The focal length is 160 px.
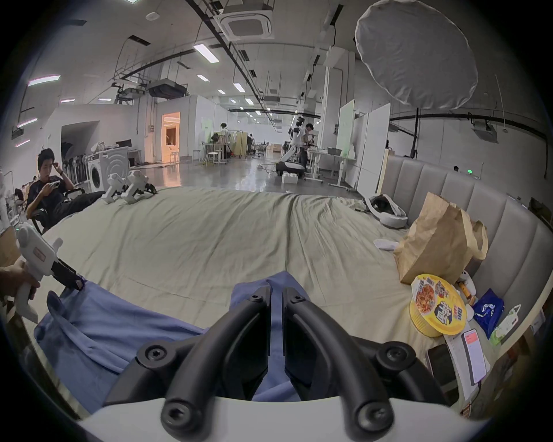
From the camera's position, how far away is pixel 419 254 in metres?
0.297

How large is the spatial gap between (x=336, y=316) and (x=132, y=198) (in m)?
1.044

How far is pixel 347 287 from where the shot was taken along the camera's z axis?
1.119 feet

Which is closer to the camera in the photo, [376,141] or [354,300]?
[354,300]

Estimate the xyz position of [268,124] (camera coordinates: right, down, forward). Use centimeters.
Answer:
(-33.0, -404.4, 606.8)

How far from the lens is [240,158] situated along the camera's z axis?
248.23 inches

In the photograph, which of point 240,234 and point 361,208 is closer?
point 240,234

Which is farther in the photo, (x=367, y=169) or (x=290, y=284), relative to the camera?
(x=367, y=169)

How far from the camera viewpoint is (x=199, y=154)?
19.214ft

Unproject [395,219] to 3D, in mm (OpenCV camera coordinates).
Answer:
(538, -11, 619)

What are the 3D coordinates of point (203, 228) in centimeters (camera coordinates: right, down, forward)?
(-24.8, 2.2, 52.0)

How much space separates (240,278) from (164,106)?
8.324m

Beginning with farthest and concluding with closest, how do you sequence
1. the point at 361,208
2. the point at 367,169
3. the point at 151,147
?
the point at 151,147, the point at 367,169, the point at 361,208

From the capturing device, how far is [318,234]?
1.803ft

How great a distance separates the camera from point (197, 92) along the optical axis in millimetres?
5145

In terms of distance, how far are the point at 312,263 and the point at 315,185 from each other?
3.300 meters

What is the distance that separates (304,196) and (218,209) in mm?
521

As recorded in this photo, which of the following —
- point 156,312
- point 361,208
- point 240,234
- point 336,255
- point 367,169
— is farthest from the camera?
point 367,169

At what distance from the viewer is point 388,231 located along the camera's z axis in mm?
606

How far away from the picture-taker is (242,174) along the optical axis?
405.3 cm

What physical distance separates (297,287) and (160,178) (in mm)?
4575

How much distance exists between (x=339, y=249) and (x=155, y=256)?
1.746 ft

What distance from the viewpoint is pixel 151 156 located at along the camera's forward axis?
5.393 metres
